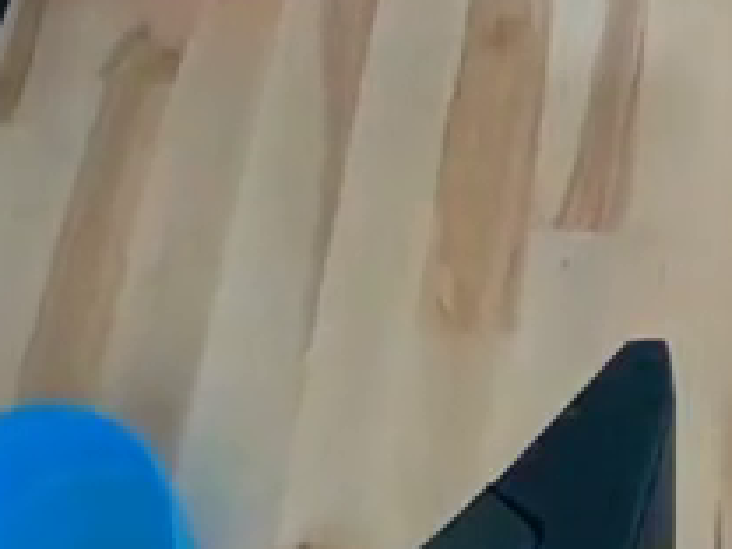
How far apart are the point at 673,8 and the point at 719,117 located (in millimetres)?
62

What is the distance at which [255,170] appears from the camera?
547 mm

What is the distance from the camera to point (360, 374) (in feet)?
1.631

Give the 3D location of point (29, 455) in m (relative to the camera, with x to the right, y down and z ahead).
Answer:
(-0.124, 0.069, 0.491)

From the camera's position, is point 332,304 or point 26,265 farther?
point 26,265

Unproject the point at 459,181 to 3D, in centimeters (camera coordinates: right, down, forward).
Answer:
(4.3, -4.2, 51.7)

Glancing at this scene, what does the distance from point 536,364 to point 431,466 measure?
0.059 meters

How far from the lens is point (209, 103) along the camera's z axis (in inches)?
22.30

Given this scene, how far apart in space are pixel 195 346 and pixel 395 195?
0.348ft

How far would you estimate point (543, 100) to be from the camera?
52.1cm

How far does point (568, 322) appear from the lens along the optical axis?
18.91 inches

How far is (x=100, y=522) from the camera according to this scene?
49.9 centimetres

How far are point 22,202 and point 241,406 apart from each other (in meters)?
0.150

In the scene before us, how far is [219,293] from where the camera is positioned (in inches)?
20.82

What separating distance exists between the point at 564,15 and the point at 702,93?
7.8 centimetres

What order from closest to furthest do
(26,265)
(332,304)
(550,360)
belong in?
(550,360) → (332,304) → (26,265)

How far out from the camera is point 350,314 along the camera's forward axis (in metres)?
0.509

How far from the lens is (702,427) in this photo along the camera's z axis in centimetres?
44.9

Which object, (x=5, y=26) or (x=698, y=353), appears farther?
(x=5, y=26)

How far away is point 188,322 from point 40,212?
0.094m

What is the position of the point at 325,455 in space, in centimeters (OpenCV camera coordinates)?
(-1.3, 7.3, 48.9)

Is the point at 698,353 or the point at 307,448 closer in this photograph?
the point at 698,353

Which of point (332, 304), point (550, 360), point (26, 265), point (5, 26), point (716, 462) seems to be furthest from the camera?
point (5, 26)
